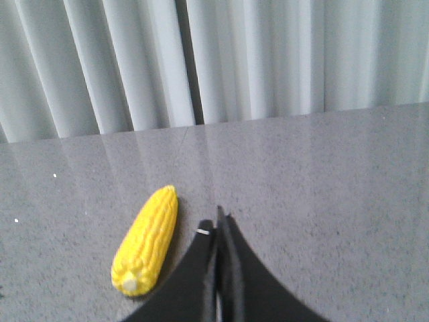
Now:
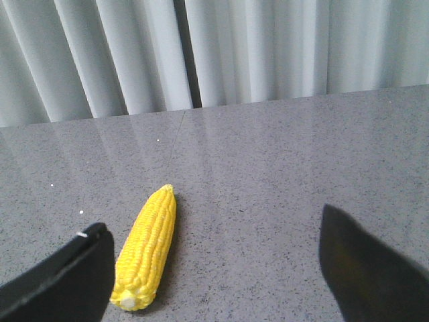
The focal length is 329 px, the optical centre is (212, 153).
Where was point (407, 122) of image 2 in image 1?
[400, 134]
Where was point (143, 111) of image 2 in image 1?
[148, 127]
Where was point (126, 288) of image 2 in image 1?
[128, 270]
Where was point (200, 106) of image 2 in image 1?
[202, 123]
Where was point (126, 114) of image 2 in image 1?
[131, 130]
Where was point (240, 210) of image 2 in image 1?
[240, 210]
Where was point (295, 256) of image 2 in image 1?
[292, 248]
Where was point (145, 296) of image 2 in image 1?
[146, 279]
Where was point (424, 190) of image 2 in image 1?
[417, 191]
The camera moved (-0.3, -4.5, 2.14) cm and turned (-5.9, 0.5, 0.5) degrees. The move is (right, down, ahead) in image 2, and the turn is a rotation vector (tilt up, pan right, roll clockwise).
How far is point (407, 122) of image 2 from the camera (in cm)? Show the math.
Same point in image 1: (400, 134)
Lens distortion: small
Without the rotation = (400, 134) rotated by (5.9, -0.5, -0.5) degrees = (398, 98)
Shift in y = 98 - 122 = -24 px
Pixels from centre = 98 - 153 = -55 px
Depth = (focal length * move down - pixels from centre * move ahead) / shift = (329 * (-4.5) - (-55) * 2.14) / (-24) = (-1480.5 - (-117.7)) / (-24) = -1362.8 / (-24) = 56.8 cm
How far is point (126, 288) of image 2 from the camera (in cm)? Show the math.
Same point in image 1: (128, 270)
Lens distortion: small
Without the rotation = (128, 270) rotated by (5.9, -0.5, -0.5) degrees = (128, 234)
Shift in y = 234 - 288 = -54 px
Pixels from centre = 234 - 153 = 81 px
Depth = (focal length * move down - pixels from centre * move ahead) / shift = (329 * (-4.5) - 81 * 2.14) / (-54) = (-1480.5 - 173.34) / (-54) = -1653.84 / (-54) = 30.6 cm
